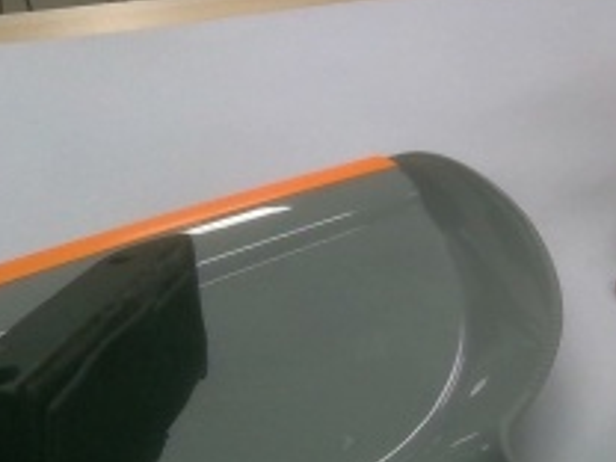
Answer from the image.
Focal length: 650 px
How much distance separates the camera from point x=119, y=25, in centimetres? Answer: 43.9cm
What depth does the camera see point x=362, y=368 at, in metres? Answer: 0.196m
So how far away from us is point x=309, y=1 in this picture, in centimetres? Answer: 48.4cm
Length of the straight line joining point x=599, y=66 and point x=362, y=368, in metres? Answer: 0.279m
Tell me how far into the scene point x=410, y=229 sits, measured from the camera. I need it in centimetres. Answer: 24.5cm
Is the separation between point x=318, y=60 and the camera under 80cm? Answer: yes
